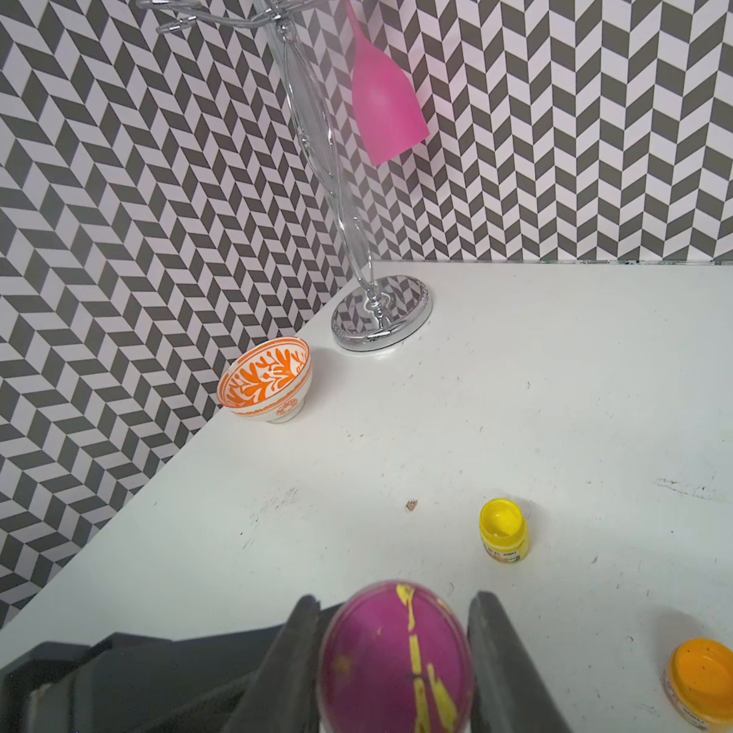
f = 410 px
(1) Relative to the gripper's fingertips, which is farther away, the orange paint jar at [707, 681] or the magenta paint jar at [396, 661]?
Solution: orange paint jar
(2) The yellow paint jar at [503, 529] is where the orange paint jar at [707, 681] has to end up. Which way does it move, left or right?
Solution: left
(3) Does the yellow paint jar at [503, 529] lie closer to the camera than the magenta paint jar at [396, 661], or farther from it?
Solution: farther
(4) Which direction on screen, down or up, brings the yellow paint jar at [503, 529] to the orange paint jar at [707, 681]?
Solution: down
